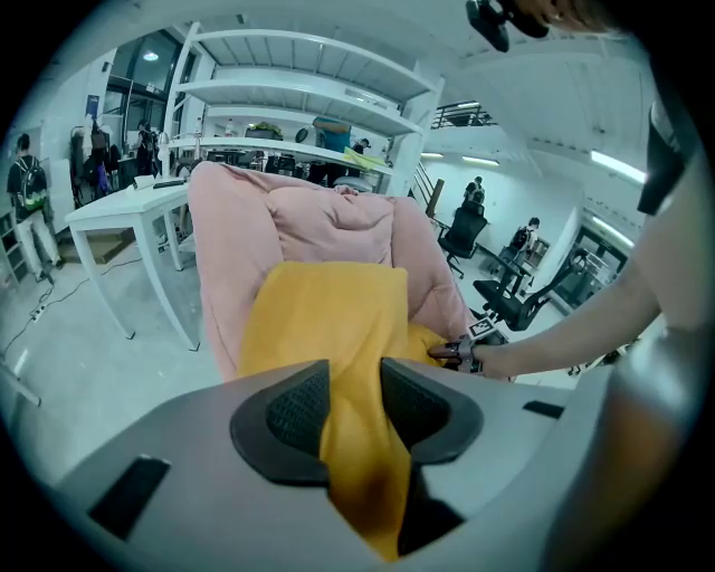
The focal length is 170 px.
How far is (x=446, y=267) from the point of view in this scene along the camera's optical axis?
52.0cm

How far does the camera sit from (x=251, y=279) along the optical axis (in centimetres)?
18.6

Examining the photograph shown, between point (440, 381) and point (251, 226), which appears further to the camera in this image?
point (251, 226)

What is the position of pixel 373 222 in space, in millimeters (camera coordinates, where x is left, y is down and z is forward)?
(-48, -144, 409)

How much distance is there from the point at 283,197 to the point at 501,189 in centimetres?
501.6

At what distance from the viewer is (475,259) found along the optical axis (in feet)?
11.020

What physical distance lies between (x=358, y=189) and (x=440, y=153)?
190.14 inches

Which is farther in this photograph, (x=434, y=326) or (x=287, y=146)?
(x=287, y=146)

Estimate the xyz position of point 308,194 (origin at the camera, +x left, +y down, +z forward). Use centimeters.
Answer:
(8.7, -16.3, 29.5)

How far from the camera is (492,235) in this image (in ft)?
10.996

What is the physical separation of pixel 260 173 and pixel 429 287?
21.47 inches

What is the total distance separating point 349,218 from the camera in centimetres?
35.0

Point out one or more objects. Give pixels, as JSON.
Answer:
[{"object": "fabric", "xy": [325, 313]}]

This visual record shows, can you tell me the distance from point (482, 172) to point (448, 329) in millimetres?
5063

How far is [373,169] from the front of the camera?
45.54 inches

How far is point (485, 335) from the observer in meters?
0.308

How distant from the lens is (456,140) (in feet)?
10.725

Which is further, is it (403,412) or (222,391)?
(403,412)
